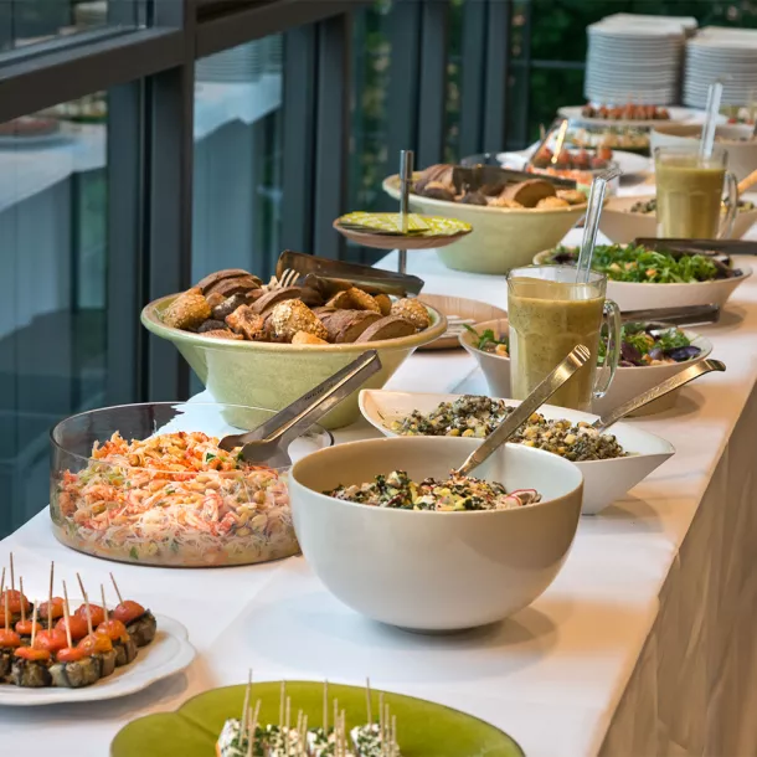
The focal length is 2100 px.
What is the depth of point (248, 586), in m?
2.02
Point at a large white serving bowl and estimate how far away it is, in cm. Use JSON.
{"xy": [595, 472], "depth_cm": 215.0}
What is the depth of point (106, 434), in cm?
219.2
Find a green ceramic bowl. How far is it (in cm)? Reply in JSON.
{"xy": [281, 364], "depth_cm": 237.5}
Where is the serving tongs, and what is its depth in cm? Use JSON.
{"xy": [302, 415], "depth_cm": 219.1}
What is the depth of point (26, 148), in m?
3.09
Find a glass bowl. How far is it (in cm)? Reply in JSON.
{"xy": [171, 487], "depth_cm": 202.6}
